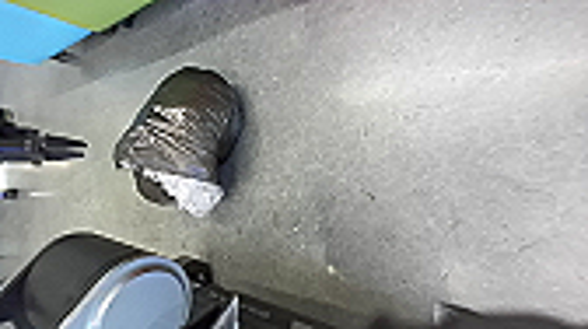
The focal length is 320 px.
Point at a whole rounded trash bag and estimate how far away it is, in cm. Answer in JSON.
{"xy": [180, 138], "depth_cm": 66.8}
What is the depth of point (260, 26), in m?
0.795
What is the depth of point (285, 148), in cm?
73.4
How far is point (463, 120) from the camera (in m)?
0.539
